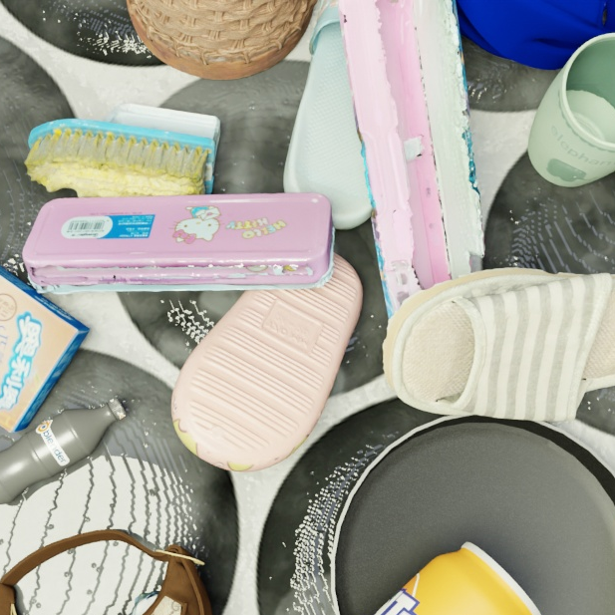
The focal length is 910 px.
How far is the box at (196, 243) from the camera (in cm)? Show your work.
Edges: (23, 247), (334, 241)
Actual size across the line of sight ~ 21.6 cm
Apparent size = sqrt((334 - 23)**2 + (247 - 241)**2) = 311 px
Distance = focal length * actual size / apparent size = 910 * 21.6 / 311 = 63.2 cm
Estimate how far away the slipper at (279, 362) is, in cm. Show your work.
Edges: (352, 265), (199, 457)
Actual size across the line of sight ~ 17.1 cm
Apparent size = sqrt((352 - 199)**2 + (457 - 265)**2) = 246 px
Distance = focal length * actual size / apparent size = 910 * 17.1 / 246 = 63.3 cm
